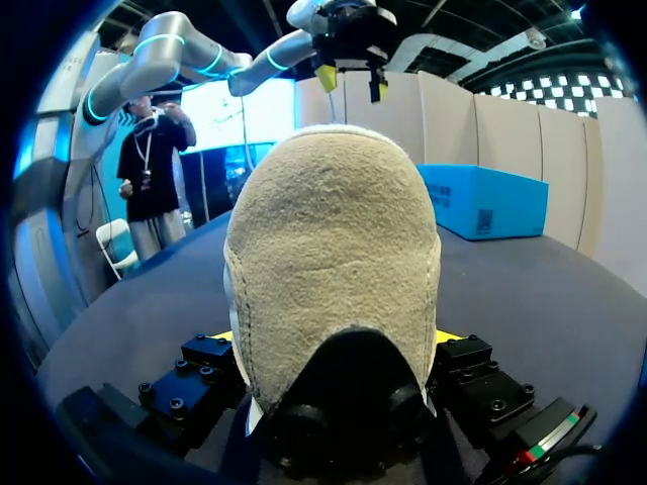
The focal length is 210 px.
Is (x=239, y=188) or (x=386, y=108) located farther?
(x=239, y=188)

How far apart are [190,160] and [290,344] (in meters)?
2.030

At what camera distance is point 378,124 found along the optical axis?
5.217 ft

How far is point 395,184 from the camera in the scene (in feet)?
0.215

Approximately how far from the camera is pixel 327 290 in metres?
0.062

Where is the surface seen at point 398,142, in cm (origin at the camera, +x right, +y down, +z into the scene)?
(52.2, -90.7, 161.4)

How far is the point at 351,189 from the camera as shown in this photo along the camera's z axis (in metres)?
0.063

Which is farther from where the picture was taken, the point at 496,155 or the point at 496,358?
the point at 496,155

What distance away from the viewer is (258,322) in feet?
0.205

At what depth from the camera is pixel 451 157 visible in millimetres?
1662

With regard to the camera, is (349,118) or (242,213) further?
(349,118)

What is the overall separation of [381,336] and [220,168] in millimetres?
2239

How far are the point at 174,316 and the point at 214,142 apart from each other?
176.5 cm

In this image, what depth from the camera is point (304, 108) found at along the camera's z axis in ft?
5.367

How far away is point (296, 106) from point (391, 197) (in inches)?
81.83

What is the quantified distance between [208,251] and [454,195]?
493 millimetres

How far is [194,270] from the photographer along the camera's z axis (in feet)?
0.885

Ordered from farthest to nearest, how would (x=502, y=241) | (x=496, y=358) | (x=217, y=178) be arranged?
(x=217, y=178), (x=502, y=241), (x=496, y=358)

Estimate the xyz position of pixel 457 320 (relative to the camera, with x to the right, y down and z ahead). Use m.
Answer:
(0.105, 0.063, 0.158)

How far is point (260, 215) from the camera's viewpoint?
64mm

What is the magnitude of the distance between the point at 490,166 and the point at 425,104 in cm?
99.4

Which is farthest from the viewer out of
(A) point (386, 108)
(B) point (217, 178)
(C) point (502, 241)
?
(B) point (217, 178)

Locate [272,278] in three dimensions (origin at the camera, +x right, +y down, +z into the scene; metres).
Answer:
(-0.020, 0.009, 0.062)
